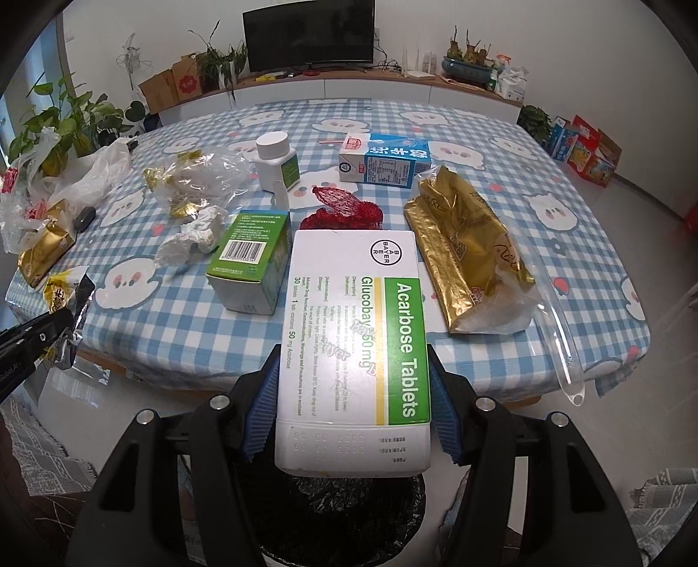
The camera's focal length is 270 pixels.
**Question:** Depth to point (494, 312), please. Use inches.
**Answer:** 6.7 inches

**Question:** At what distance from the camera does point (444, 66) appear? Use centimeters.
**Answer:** 109.5 centimeters

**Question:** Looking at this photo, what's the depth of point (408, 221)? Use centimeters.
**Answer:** 27.1 centimeters

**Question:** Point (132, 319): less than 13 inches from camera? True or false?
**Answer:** true

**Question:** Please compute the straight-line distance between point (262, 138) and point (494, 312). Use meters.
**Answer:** 0.286 meters

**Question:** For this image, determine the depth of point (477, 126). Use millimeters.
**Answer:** 462 millimeters

